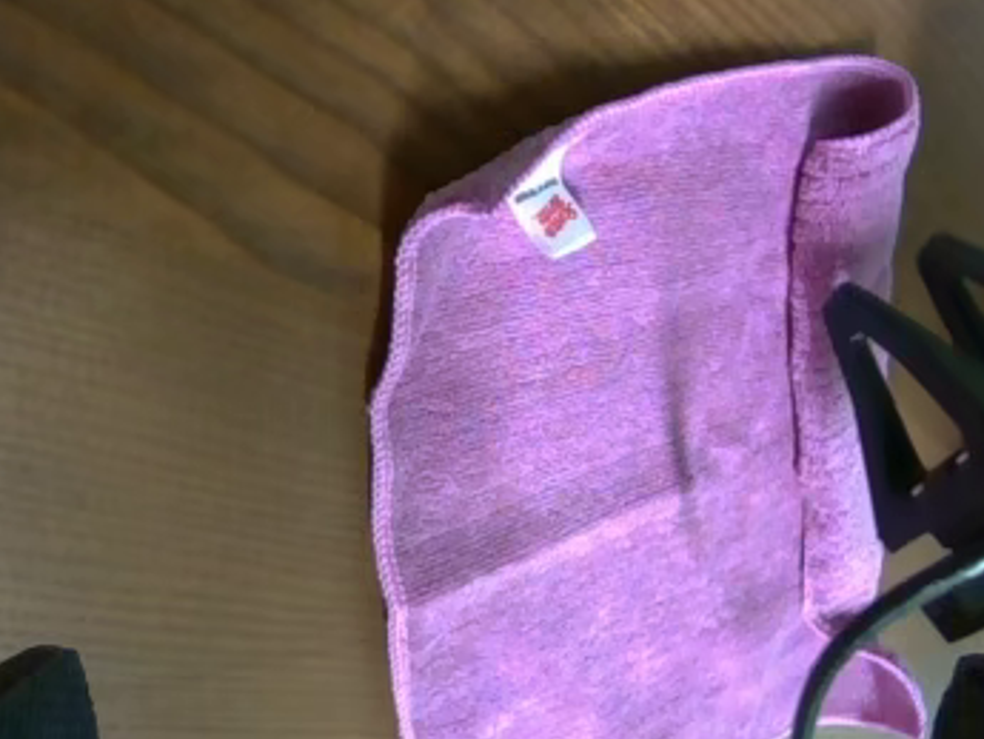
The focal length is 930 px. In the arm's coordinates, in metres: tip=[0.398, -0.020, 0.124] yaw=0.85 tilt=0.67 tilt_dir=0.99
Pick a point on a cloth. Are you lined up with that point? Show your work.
Cloth: at (631, 554)
Where the gripper would land if lowered vertically: (106, 342)
Offset right in the picture ≈ 0.157 m
Offset up in the picture ≈ -0.107 m
Picture right, in the arm's axes = (cos(yaw), sin(yaw)) = (cos(0.85), sin(0.85)) = (0.660, 0.751)
Picture up, in the arm's axes = (-sin(yaw), cos(yaw)) = (-0.751, 0.660)
Move = offset right · picture right + offset up · picture up = 0.157 · (0.660, 0.751) + (-0.107) · (-0.751, 0.660) = (0.184, 0.047) m
Target = tip + move = (0.398, -0.020) + (0.184, 0.047) = (0.582, 0.027) m
Length of the move = √(0.184² + 0.047²) = 0.190 m
Lined up (within 0.02 m)? 0.190 ≥ 0.02, so no
